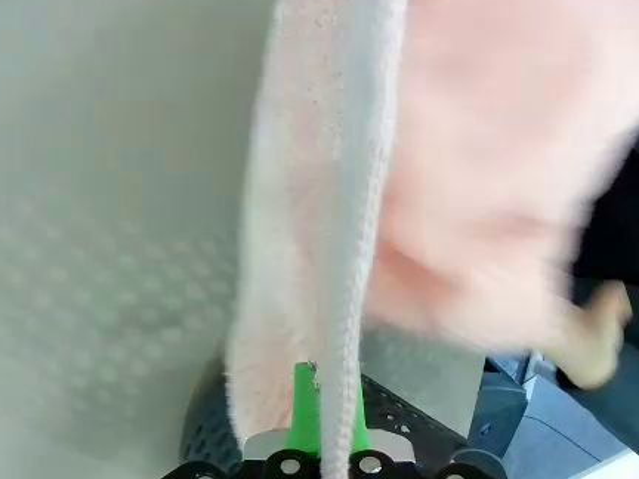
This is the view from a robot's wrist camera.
I need to know: is pixel column 24, row 24 nearer the camera than pixel column 52, row 349 is? (Y/N)
Answer:
Y
Q: distance between pixel column 24, row 24 and pixel column 14, row 461 (meters)? Reply in plain English.
Answer:
~0.362 m
Could you tell me how far apart pixel column 116, row 70 and pixel column 24, row 278 really are (meters)? Reply in plain English.
Answer:
Best guess: 0.171 m.
